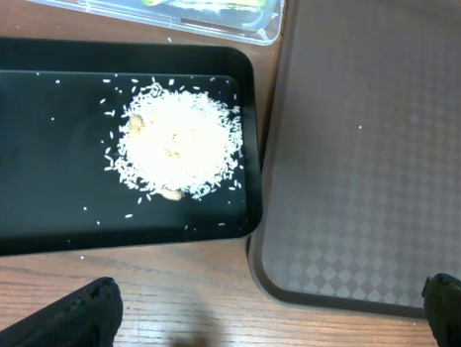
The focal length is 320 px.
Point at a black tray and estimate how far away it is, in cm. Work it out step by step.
Location: (32, 176)
Edges: (106, 43), (106, 246)
Apparent span = 246 - 43 = 203 px
Physical span ~ 18.8 cm
Depth = focal length * physical span / apparent span = 320 * 18.8 / 203 = 29.6 cm
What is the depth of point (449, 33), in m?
0.426
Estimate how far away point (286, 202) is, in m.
0.337
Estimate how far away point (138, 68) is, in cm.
32.6
